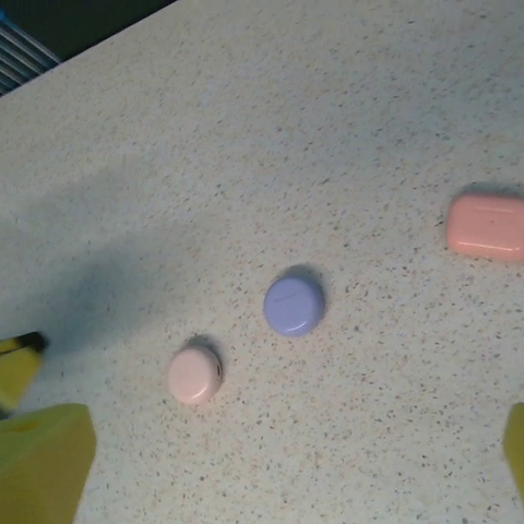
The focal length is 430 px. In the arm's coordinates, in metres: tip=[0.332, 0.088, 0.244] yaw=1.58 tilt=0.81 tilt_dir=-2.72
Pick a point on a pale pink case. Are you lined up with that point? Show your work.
Pale pink case: at (492, 226)
Going straight down, the gripper lands at: (427, 395)
Error right in the picture: about 0.055 m
Error up in the picture: about 0.109 m
Picture right, in the arm's axes = (cos(yaw), sin(yaw)) = (cos(1.58), sin(1.58)) = (-0.009, 1.000)
Picture up, in the arm's axes = (-sin(yaw), cos(yaw)) = (-1.000, -0.009)
Move = error right * picture right + error up * picture up = 0.055 * (-0.009, 1.000) + 0.109 * (-1.000, -0.009) = (-0.109, 0.054) m
New position = tip + move = (0.332, 0.088) + (-0.109, 0.054) = (0.223, 0.142) m
Distance to move = sqrt((-0.109)^2 + 0.054^2) = 0.122 m
Lined up (within 0.02 m)? 0.122 >= 0.02, so no
